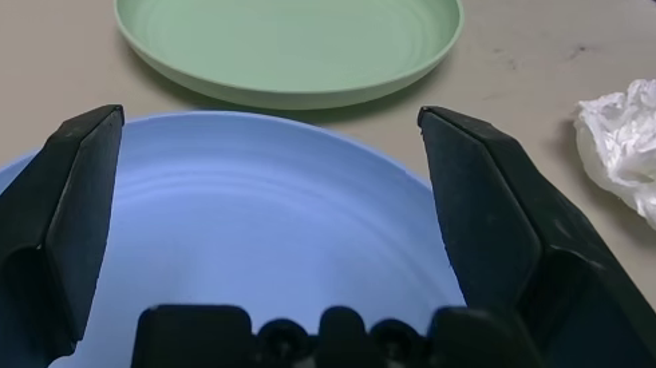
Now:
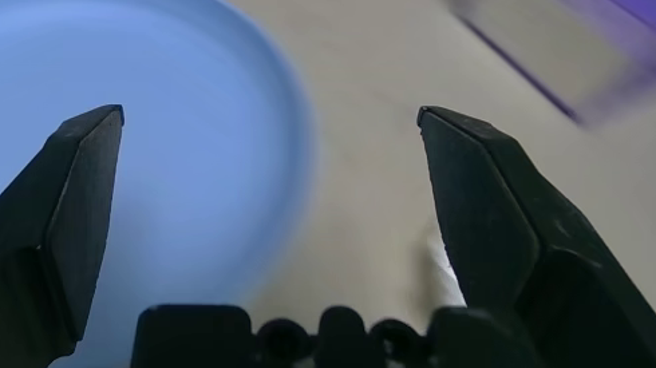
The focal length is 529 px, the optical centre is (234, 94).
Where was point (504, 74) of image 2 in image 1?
out of view
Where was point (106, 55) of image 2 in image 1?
out of view
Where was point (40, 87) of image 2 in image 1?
out of view
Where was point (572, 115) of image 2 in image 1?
out of view
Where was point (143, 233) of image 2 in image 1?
[328, 65]
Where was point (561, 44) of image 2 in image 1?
out of view
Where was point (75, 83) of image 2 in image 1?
out of view
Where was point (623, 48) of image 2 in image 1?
out of view
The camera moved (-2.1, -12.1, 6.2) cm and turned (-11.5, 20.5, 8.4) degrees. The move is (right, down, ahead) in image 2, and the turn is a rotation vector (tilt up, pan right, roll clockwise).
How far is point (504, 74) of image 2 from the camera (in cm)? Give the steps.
Same point in image 1: out of view, so can't triangulate
Depth ≈ 30.1 cm
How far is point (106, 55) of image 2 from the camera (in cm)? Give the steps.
Same point in image 1: out of view, so can't triangulate
Depth ≈ 25.5 cm
